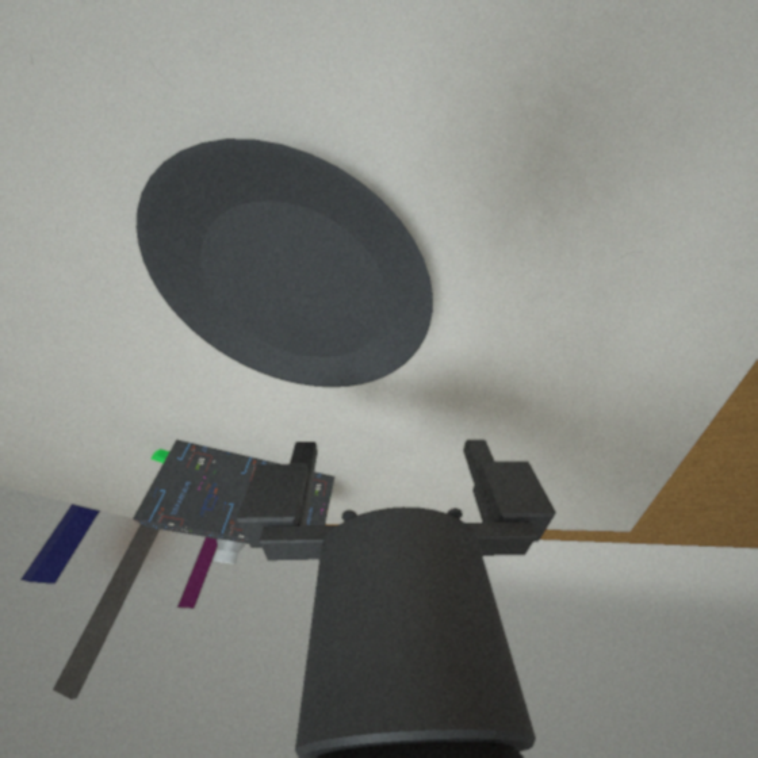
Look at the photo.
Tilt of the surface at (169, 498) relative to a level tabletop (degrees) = 90
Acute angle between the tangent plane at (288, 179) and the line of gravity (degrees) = 68
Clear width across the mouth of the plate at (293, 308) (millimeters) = 127
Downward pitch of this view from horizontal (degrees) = 36
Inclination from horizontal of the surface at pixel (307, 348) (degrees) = 0
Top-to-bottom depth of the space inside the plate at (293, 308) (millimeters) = 8
